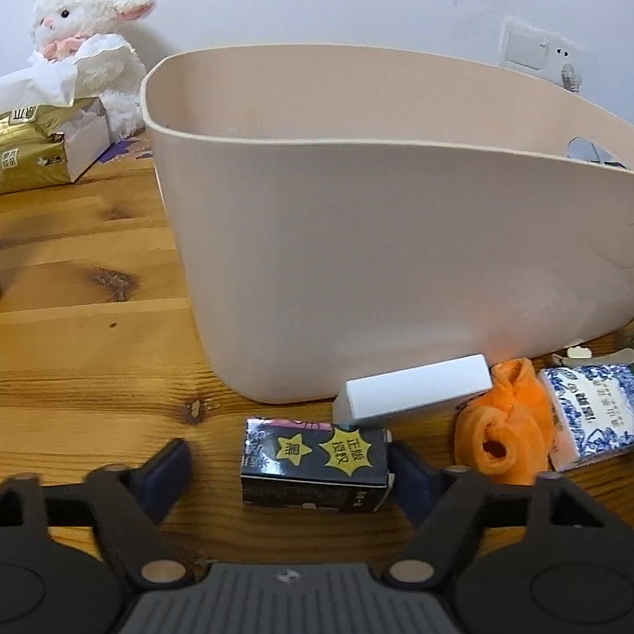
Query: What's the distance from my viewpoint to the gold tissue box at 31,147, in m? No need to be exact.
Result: Its depth is about 0.32 m.
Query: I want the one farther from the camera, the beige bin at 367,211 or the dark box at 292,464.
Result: The dark box is farther.
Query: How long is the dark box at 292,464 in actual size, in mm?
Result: around 51 mm
